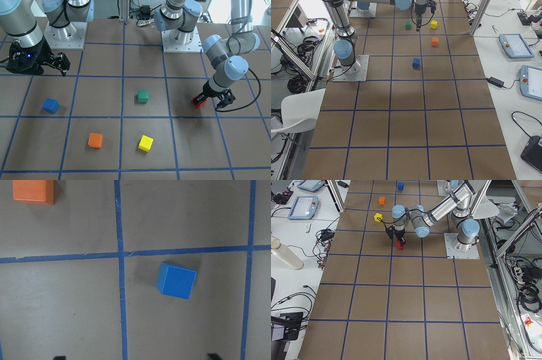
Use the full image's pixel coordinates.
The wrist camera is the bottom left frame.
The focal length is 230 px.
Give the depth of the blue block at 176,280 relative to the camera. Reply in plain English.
The distance from the camera to the blue block at 176,280 is 374 millimeters.
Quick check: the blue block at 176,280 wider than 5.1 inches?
no
